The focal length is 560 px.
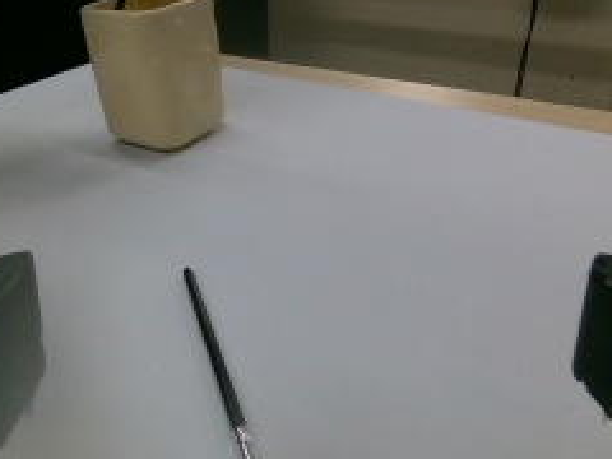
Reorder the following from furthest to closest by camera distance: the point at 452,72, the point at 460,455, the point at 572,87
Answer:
the point at 452,72
the point at 572,87
the point at 460,455

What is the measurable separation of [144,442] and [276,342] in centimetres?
7.3

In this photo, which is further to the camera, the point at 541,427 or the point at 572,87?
the point at 572,87

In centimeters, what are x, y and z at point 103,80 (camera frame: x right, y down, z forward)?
(-16.0, -11.8, 42.5)

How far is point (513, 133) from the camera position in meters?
0.436

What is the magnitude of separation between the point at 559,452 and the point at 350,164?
0.804 ft

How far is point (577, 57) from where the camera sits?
1.389 metres

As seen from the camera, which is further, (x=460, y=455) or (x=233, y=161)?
(x=233, y=161)

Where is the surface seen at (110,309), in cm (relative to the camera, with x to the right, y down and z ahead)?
(-10.1, 4.2, 27.9)

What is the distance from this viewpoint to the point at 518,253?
12.05 inches

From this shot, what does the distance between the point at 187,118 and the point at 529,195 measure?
0.252 metres

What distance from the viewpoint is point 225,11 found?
4.603 feet

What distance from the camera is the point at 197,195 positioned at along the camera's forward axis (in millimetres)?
378

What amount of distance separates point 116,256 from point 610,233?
280 millimetres

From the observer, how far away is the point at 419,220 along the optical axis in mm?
338

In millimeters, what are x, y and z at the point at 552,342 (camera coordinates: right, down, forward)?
(106, 49, 250)

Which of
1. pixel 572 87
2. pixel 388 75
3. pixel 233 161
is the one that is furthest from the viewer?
pixel 388 75

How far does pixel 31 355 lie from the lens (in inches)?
3.14

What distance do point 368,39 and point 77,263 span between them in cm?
147.5

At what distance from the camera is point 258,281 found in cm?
29.5

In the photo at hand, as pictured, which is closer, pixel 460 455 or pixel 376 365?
pixel 460 455

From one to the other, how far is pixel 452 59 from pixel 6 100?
124.1 centimetres

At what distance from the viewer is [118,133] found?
450 millimetres
